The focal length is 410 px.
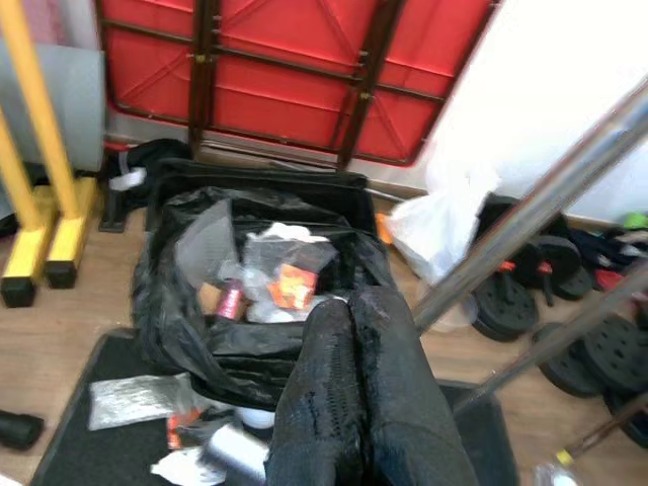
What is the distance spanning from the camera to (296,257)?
0.88 metres

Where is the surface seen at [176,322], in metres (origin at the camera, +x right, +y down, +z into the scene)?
(-0.248, 0.133, 0.661)

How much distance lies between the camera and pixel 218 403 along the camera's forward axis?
81.3cm

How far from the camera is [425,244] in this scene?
1194mm

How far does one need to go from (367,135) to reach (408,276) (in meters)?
0.43

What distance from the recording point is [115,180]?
1090 mm

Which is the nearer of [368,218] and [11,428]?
[11,428]

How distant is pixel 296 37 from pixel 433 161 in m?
0.54

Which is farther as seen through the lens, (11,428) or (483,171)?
(483,171)

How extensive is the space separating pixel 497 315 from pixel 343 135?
2.125ft

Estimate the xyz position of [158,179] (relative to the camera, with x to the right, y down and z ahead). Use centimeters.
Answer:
(-34.6, -12.2, 82.6)

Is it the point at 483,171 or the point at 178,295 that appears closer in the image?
the point at 178,295

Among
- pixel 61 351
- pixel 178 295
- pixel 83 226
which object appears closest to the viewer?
pixel 178 295

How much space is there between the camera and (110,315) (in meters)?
0.91

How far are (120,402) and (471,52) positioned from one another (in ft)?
3.58

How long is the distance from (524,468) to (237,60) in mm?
1158

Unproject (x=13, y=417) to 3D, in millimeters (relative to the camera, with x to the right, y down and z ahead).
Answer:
(-544, 306, 701)

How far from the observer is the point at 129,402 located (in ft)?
2.55

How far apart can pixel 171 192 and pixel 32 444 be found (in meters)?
0.51

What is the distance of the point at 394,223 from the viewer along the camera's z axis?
4.003ft

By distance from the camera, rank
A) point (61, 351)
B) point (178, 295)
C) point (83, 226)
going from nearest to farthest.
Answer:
point (178, 295), point (61, 351), point (83, 226)

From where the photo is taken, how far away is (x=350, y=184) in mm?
944

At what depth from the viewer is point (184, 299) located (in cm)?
69.0
